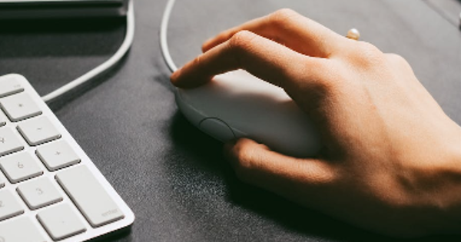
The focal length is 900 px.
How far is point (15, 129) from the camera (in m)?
0.425
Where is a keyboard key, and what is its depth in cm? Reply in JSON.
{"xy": [89, 196], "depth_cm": 40.3}
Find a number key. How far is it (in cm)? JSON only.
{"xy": [39, 193], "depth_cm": 39.8}
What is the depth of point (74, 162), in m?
0.417
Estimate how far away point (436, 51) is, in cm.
54.9
